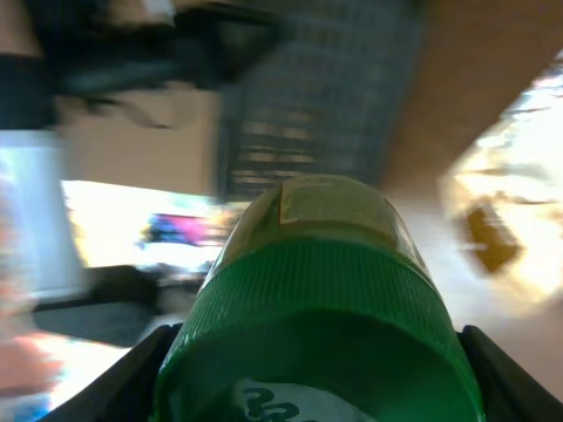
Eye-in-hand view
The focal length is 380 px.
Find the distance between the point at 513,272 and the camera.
The depth is 34.4cm.
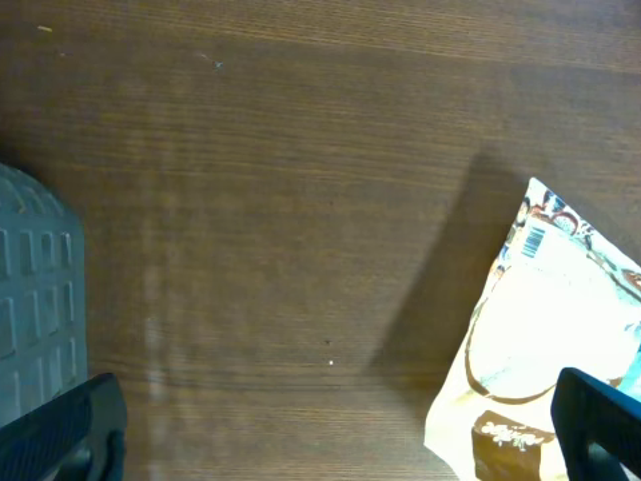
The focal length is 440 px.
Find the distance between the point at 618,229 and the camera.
The depth is 34.1cm.
